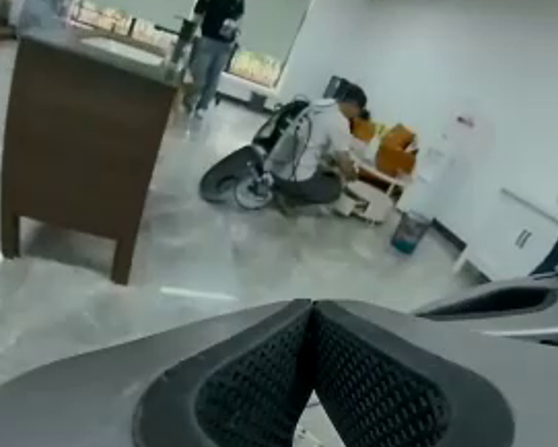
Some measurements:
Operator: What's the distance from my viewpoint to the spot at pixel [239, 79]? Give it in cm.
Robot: 440
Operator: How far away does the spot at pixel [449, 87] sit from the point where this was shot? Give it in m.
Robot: 2.98
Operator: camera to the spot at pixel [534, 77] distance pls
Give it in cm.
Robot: 210
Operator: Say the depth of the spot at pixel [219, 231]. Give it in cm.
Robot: 168
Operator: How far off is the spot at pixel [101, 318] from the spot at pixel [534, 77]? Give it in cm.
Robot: 351
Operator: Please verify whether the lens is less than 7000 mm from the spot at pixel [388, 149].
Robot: Yes
